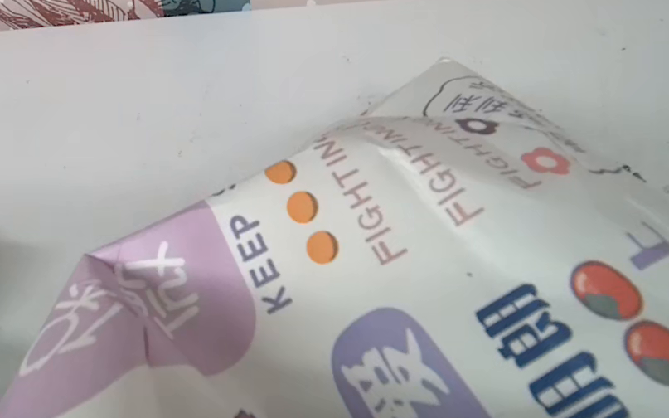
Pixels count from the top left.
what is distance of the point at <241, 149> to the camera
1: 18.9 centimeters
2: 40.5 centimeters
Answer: 2: 40.5 centimeters
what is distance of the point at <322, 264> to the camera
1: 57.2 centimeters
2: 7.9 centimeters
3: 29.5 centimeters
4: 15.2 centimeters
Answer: 4: 15.2 centimeters
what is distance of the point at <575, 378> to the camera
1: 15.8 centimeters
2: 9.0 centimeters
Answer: 1: 15.8 centimeters
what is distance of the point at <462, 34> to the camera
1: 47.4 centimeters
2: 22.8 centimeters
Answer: 1: 47.4 centimeters
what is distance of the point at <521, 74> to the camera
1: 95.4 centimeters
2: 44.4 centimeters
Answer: 2: 44.4 centimeters
